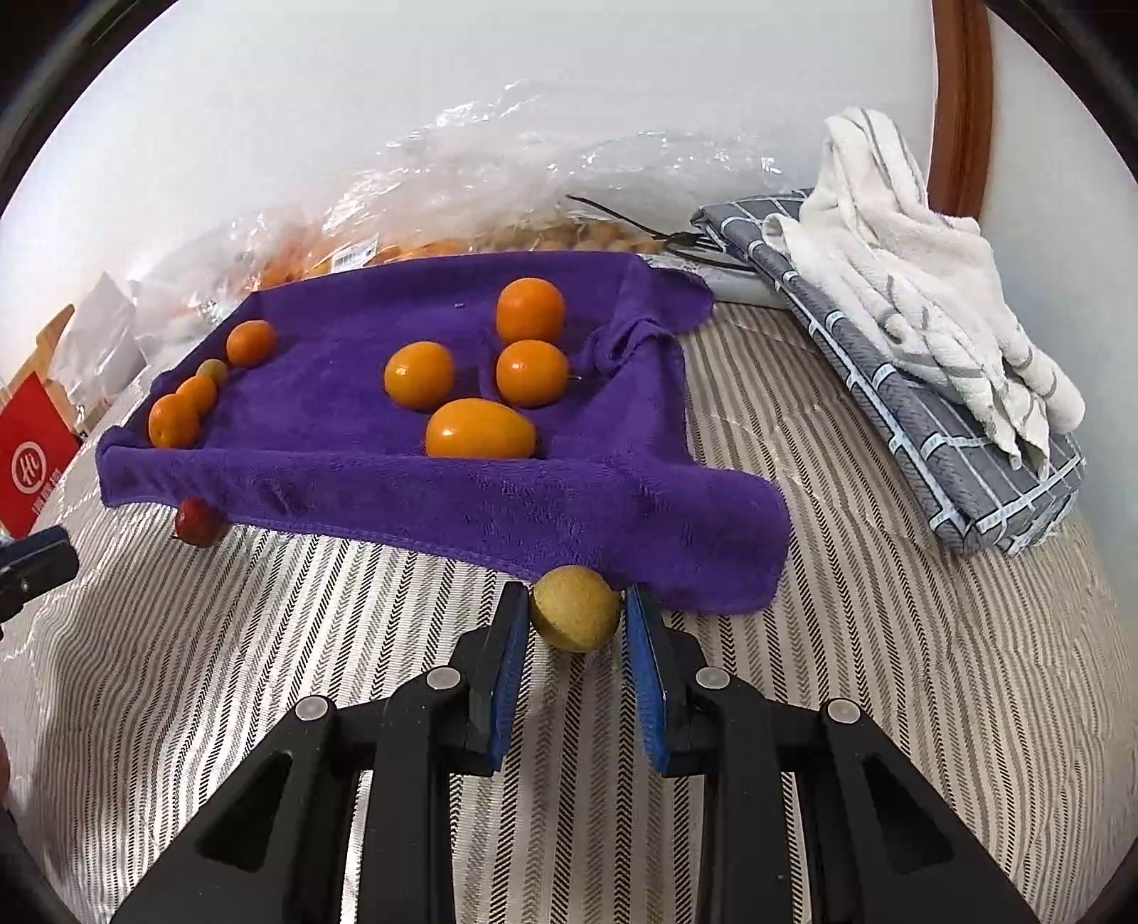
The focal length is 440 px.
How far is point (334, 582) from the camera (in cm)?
14.6
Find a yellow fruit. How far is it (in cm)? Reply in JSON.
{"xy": [468, 428], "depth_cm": 15.5}
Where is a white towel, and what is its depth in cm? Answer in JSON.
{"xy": [910, 274], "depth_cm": 16.4}
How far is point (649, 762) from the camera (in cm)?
10.5
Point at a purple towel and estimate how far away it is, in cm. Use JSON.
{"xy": [286, 476], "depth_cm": 14.1}
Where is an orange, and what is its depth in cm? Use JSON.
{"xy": [531, 306], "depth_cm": 20.9}
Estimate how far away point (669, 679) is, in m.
0.08
